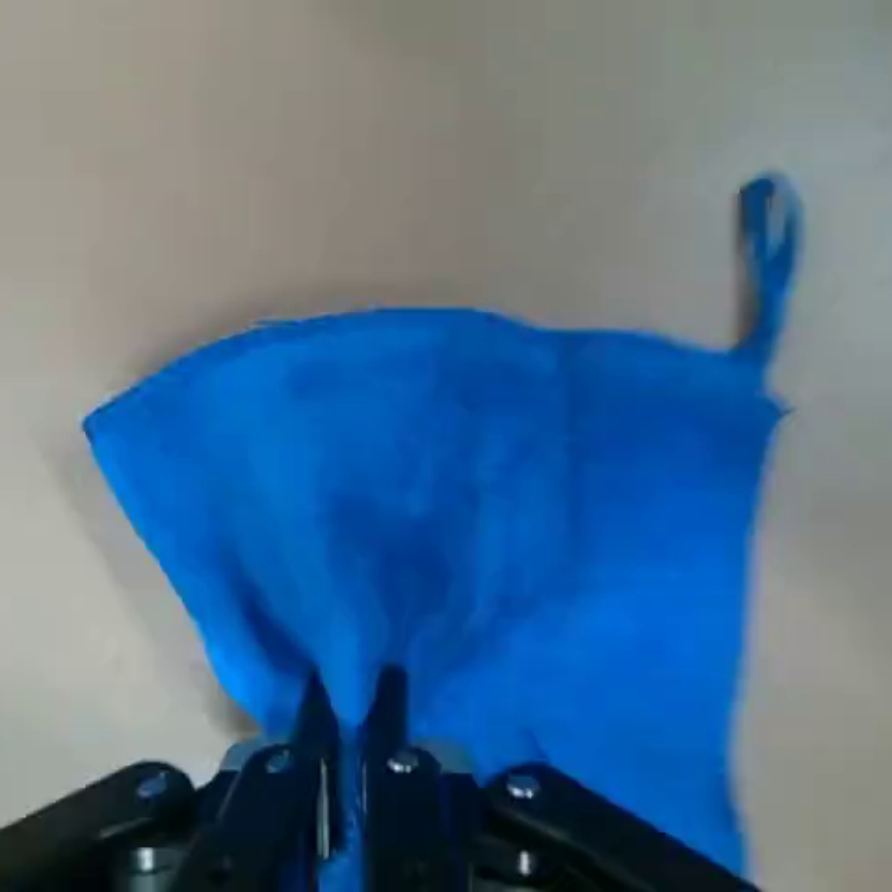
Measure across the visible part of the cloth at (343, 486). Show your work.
Real size ≈ 15.0 cm
Edges: (101, 465), (750, 522)
Apparent size = √((750 - 101)² + (522 - 465)²) = 651 px
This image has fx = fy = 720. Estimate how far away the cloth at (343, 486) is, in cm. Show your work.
Depth = focal length × real size / apparent size = 720 × 15.0 / 651 = 16.6 cm
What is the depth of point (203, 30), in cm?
17.7
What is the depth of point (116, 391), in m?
0.180
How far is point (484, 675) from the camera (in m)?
0.157
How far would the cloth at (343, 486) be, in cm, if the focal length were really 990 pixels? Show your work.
Depth = focal length × real size / apparent size = 990 × 15.0 / 651 = 22.8 cm
